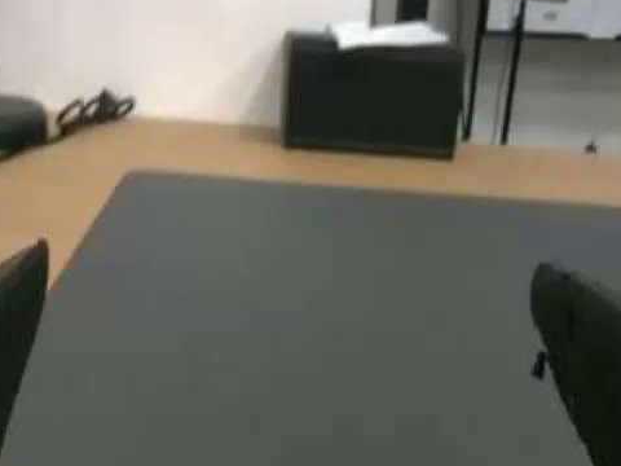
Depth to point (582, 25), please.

~287.8 cm

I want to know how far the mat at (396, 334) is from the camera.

~37.0 cm

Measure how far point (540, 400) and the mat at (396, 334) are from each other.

~8.1 cm

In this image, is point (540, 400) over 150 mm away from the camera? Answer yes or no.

yes

